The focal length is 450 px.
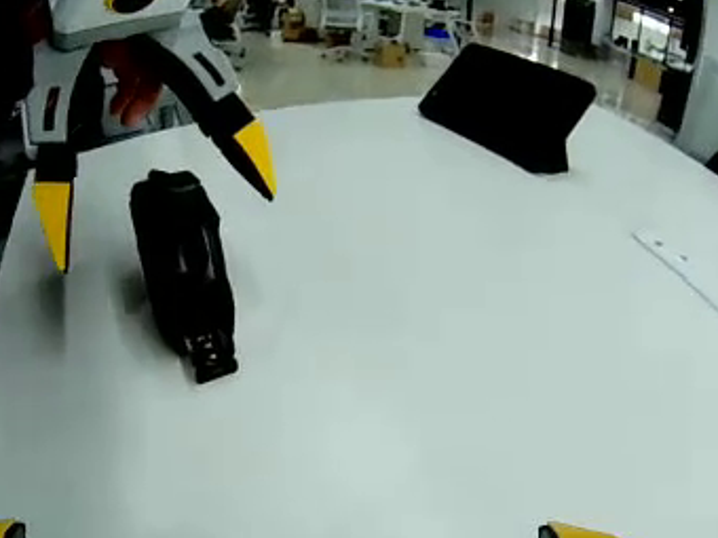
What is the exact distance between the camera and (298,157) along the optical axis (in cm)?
44.7

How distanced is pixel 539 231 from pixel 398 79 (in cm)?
351.2

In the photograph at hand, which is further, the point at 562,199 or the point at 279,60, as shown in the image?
the point at 279,60

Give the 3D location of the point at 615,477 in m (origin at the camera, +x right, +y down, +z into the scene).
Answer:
(0.141, 0.104, 0.190)

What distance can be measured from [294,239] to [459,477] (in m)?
0.206

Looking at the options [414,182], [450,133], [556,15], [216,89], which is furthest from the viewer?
[556,15]

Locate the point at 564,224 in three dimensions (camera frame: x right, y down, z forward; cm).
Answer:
(19.1, -4.3, 38.1)

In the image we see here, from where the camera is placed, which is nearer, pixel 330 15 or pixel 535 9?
pixel 330 15

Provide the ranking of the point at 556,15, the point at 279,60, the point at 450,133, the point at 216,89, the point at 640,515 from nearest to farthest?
the point at 640,515 < the point at 216,89 < the point at 450,133 < the point at 279,60 < the point at 556,15

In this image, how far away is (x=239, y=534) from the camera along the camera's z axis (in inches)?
6.26

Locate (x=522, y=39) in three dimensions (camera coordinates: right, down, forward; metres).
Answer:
(2.181, -2.920, 4.907)

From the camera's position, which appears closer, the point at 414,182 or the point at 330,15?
the point at 414,182

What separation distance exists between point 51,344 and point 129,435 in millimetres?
96

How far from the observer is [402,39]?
12.796 ft

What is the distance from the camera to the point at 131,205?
0.752 ft

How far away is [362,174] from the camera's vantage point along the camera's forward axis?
421 millimetres

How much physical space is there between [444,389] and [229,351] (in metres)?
0.118

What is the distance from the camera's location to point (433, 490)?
0.184 m

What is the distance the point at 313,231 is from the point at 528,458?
222 millimetres

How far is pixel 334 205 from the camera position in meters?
0.371

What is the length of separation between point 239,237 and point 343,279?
3.55 inches

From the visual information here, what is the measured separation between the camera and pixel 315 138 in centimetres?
49.4

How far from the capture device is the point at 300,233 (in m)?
0.334
